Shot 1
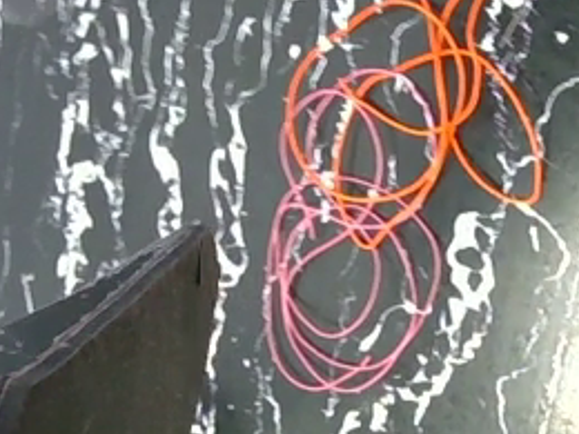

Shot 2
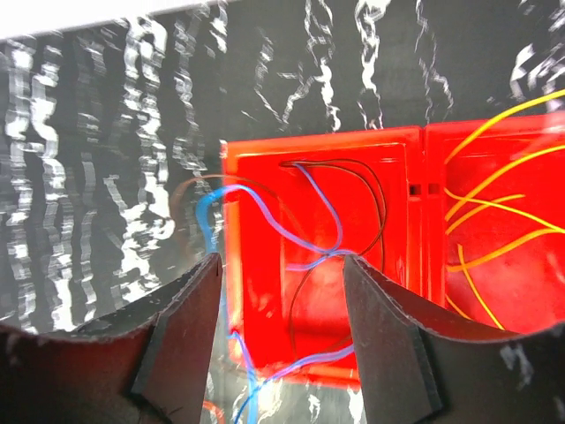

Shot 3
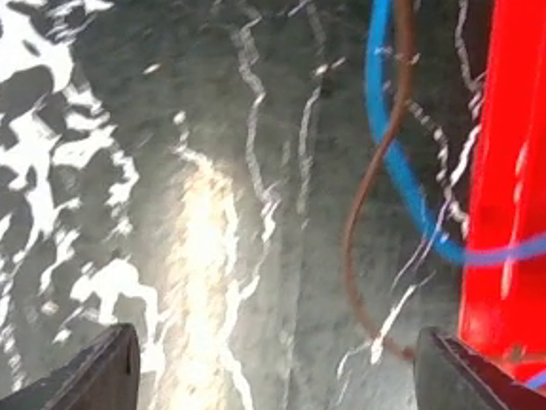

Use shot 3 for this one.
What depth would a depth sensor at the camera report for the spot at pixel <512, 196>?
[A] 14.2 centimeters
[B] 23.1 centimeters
[A] 14.2 centimeters

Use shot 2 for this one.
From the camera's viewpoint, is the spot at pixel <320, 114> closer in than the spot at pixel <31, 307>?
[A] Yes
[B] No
[A] Yes

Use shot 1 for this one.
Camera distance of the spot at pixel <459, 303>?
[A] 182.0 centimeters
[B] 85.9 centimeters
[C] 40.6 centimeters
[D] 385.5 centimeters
[C] 40.6 centimeters

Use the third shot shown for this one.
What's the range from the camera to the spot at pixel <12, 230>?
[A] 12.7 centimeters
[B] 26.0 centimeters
[B] 26.0 centimeters

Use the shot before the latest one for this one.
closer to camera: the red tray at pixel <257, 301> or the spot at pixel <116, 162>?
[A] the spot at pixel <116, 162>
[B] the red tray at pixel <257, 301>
[B] the red tray at pixel <257, 301>

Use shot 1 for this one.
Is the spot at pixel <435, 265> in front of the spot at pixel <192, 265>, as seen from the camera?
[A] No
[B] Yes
[A] No

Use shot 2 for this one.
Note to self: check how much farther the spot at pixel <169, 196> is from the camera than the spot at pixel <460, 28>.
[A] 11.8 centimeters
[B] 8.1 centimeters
[B] 8.1 centimeters

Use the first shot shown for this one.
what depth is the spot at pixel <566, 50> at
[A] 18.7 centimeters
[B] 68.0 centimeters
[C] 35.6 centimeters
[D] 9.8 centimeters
[C] 35.6 centimeters

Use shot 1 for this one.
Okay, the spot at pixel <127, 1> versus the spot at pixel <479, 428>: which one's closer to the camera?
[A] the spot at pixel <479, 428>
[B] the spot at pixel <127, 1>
[A] the spot at pixel <479, 428>

